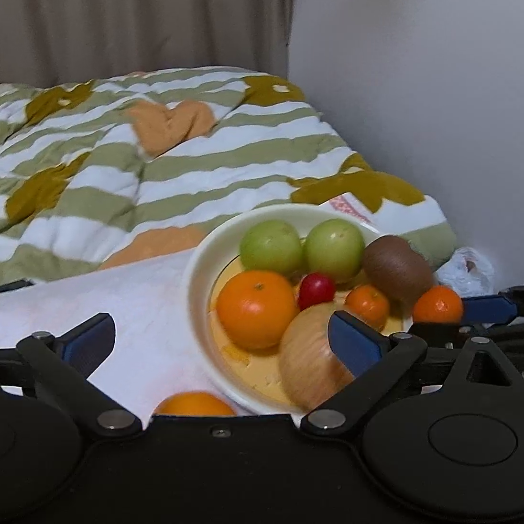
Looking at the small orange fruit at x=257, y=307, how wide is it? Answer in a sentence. Side to side, the width of the small orange fruit at x=257, y=307 is about 5.5 cm.
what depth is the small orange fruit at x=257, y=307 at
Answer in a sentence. Looking through the camera, the small orange fruit at x=257, y=307 is about 23.7 cm away.
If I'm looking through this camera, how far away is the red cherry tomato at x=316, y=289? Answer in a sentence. The red cherry tomato at x=316, y=289 sits 26.3 cm from the camera.
